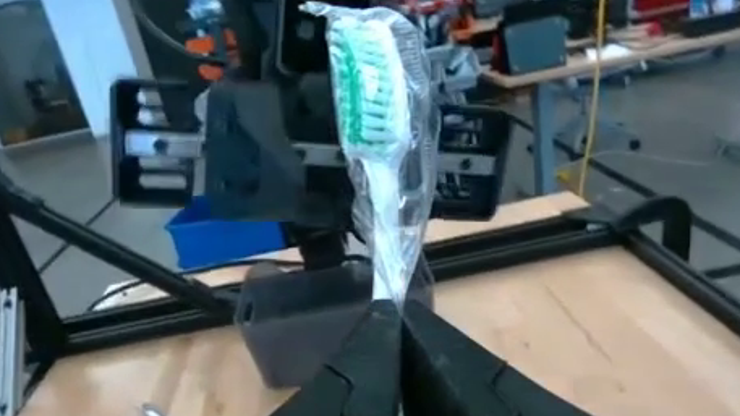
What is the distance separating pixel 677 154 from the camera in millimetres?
3145

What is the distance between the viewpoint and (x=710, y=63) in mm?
4885

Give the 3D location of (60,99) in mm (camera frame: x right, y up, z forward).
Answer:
(-2950, 1034, 4830)

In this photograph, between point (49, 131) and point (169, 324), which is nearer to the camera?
point (169, 324)

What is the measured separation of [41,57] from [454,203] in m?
5.58

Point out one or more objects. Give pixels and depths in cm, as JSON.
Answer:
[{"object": "green toothbrush", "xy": [378, 148], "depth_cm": 11.4}]

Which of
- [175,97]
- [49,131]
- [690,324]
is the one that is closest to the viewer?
[175,97]

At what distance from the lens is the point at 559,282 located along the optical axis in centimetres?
60.3

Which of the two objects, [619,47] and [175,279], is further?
[619,47]

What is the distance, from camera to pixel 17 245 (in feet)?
1.91

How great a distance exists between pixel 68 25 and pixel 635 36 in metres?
4.67

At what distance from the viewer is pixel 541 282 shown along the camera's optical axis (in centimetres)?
61.0

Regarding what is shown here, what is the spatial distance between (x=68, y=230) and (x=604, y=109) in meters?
4.33

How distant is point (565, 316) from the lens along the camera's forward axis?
542 mm

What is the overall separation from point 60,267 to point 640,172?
11.233 feet

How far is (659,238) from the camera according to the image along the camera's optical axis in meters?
0.65

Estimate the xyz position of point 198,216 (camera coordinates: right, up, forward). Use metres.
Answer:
(-0.786, -0.038, 2.340)

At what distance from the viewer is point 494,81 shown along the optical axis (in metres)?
2.14
